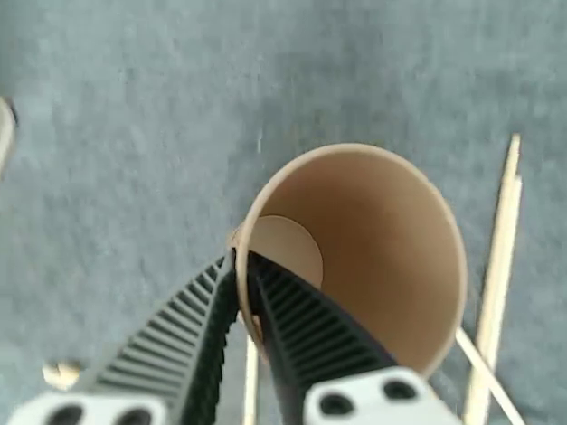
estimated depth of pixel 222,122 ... 22.9cm
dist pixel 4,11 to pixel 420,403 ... 30.9cm
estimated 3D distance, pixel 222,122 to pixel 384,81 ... 9.0cm
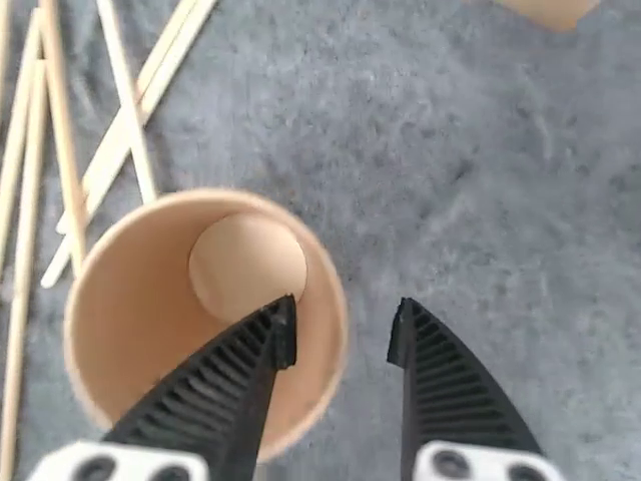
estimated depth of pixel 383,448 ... 21.8cm
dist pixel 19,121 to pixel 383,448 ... 22.0cm
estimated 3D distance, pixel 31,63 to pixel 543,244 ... 23.7cm
